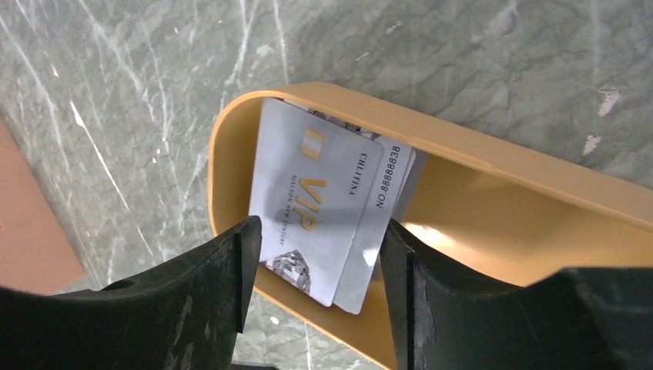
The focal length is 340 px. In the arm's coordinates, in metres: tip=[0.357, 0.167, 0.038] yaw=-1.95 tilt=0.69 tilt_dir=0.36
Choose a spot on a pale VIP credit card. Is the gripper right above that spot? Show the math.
Pale VIP credit card: pixel (316, 163)
Going straight down, the gripper lands at: (319, 225)
Error right in the picture: about 0.002 m
Error up in the picture: about 0.030 m
Picture right, in the arm's axes = (cos(yaw), sin(yaw)) = (cos(-1.95), sin(-1.95)) = (-0.370, -0.929)
Picture up, in the arm's axes = (-sin(yaw), cos(yaw)) = (0.929, -0.370)
Move = error right * picture right + error up * picture up = 0.002 * (-0.370, -0.929) + 0.030 * (0.929, -0.370) = (0.027, -0.013) m
New position = tip + move = (0.357, 0.167) + (0.027, -0.013) = (0.384, 0.154) m
Distance to move = sqrt(0.027^2 + (-0.013)^2) = 0.030 m
Lined up (within 0.02 m)? 0.030 >= 0.02, so no
